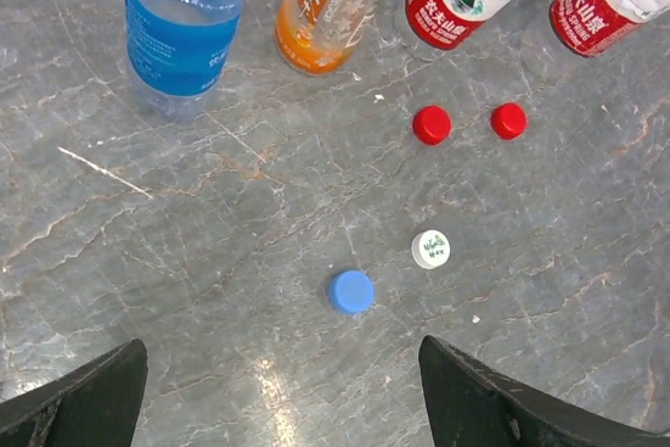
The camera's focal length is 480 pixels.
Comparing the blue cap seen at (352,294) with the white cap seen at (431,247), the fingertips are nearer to the blue cap.
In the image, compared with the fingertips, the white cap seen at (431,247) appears higher.
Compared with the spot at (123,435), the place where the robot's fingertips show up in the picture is higher.
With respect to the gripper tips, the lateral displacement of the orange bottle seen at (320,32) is 0.025 metres to the right.
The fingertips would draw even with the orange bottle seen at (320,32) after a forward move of 0.270 metres.
